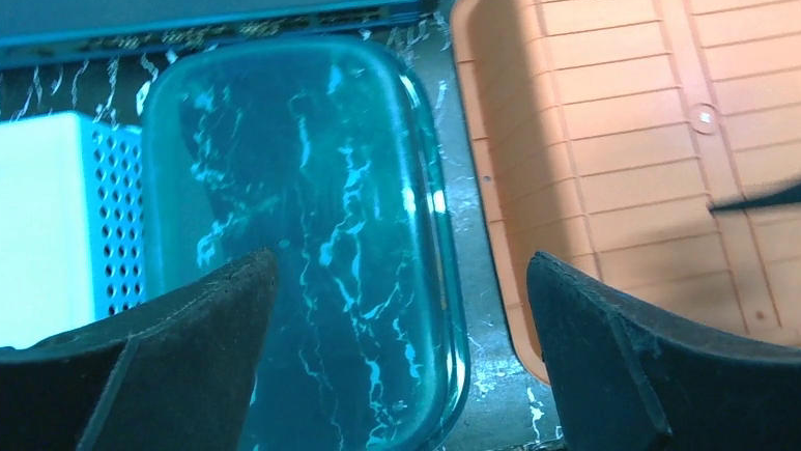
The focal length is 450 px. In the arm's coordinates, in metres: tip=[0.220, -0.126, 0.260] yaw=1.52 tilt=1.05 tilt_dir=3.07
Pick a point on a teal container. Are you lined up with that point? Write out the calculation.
Teal container: pixel (291, 150)
Going straight down, the gripper lands at: (395, 275)
Error right in the picture ≈ -0.095 m
Error up in the picture ≈ 0.111 m
Picture right, in the arm's axes = (cos(yaw), sin(yaw)) = (cos(1.52), sin(1.52)) = (0.051, 0.999)
Picture up, in the arm's axes = (-sin(yaw), cos(yaw)) = (-0.999, 0.051)
Move = error right × picture right + error up × picture up = -0.095 × (0.051, 0.999) + 0.111 × (-0.999, 0.051) = (-0.116, -0.089) m
Target = tip + move = (0.220, -0.126) + (-0.116, -0.089) = (0.104, -0.215) m
Length of the move = √((-0.116)² + (-0.089)²) = 0.146 m
Lined up (within 0.02 m)? 0.146 ≥ 0.02, so no
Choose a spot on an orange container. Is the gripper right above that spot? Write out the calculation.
Orange container: pixel (655, 90)
Going straight down, the gripper lands at: (395, 275)
Error right in the picture ≈ 0.181 m
Error up in the picture ≈ 0.124 m
Picture right, in the arm's axes = (cos(yaw), sin(yaw)) = (cos(1.52), sin(1.52)) = (0.051, 0.999)
Picture up, in the arm's axes = (-sin(yaw), cos(yaw)) = (-0.999, 0.051)
Move = error right × picture right + error up × picture up = 0.181 × (0.051, 0.999) + 0.124 × (-0.999, 0.051) = (-0.115, 0.187) m
Target = tip + move = (0.220, -0.126) + (-0.115, 0.187) = (0.105, 0.061) m
Length of the move = √((-0.115)² + 0.187²) = 0.220 m
Lined up (within 0.02 m)? 0.220 ≥ 0.02, so no
